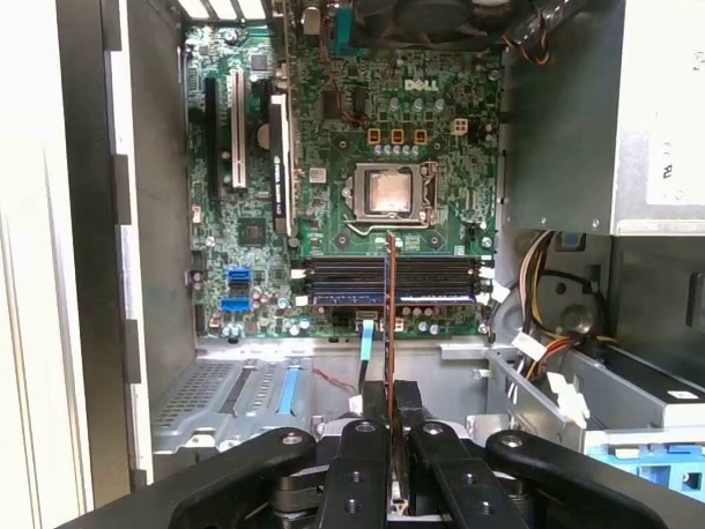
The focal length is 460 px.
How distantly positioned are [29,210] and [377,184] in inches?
11.17

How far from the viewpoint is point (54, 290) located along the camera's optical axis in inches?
14.91

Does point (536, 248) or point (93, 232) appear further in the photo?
point (536, 248)

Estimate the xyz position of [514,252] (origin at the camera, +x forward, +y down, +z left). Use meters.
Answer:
(0.387, -0.010, -0.138)

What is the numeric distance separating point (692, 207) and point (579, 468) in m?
0.202

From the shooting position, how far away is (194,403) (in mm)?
290

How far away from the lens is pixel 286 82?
0.298 m

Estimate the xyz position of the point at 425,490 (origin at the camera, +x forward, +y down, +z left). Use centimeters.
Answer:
(10.2, 5.1, -1.7)

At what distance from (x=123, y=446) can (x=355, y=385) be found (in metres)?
0.212

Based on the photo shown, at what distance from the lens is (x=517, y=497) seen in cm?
10.2

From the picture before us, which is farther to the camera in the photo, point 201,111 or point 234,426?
point 201,111

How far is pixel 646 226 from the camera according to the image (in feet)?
0.768

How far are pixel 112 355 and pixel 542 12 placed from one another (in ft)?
1.055

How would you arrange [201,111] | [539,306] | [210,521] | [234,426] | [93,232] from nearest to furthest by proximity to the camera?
[210,521]
[93,232]
[234,426]
[201,111]
[539,306]

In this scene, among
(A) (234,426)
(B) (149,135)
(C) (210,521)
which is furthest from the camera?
(B) (149,135)

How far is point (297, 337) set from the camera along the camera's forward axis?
377 millimetres

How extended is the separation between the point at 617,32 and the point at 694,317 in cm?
15.4

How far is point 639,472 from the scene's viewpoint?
0.781 ft

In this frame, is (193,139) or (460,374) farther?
(460,374)

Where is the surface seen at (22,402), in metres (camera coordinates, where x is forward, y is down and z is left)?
(0.386, 0.119, 0.284)

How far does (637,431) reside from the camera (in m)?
0.242

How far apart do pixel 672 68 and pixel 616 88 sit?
0.090 feet

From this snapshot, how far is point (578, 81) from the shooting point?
10.42 inches
